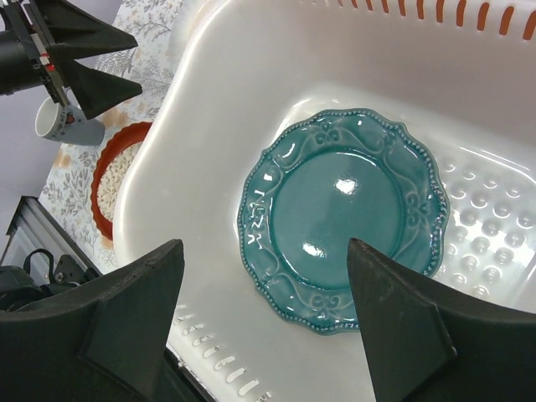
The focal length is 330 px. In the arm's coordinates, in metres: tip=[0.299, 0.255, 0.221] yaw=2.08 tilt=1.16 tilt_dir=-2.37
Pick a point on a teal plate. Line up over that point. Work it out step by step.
Teal plate: at (345, 175)
Going straight down, the gripper lands at: (362, 262)
Offset right in the picture ≈ -0.011 m
Offset up in the picture ≈ 0.082 m
Picture right, in the arm's axes = (cos(yaw), sin(yaw)) = (cos(2.08), sin(2.08)) = (-0.487, 0.873)
Picture up, in the arm's axes = (-sin(yaw), cos(yaw)) = (-0.873, -0.487)
Move = offset right × picture right + offset up × picture up = -0.011 × (-0.487, 0.873) + 0.082 × (-0.873, -0.487) = (-0.066, -0.050) m
New position = tip + move = (0.299, 0.255) + (-0.066, -0.050) = (0.233, 0.205) m
Distance to move = √((-0.066)² + (-0.050)²) = 0.083 m
Already lined up (within 0.02 m)? 0.083 ≥ 0.02, so no
